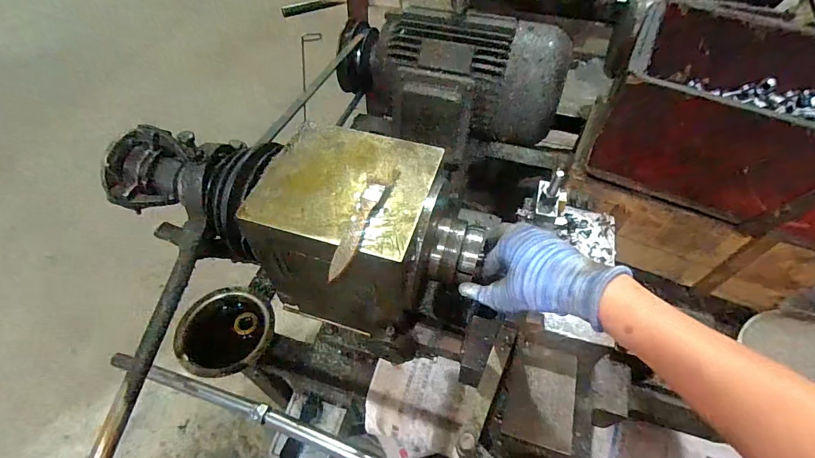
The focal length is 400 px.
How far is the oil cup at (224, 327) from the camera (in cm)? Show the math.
Endpoints: (174, 332), (274, 332)
Physical size ~ 14.8 cm
Apparent size = 274 - 174 = 100 px
Depth = focal length * physical size / apparent size = 400 * 14.8 / 100 = 59.2 cm
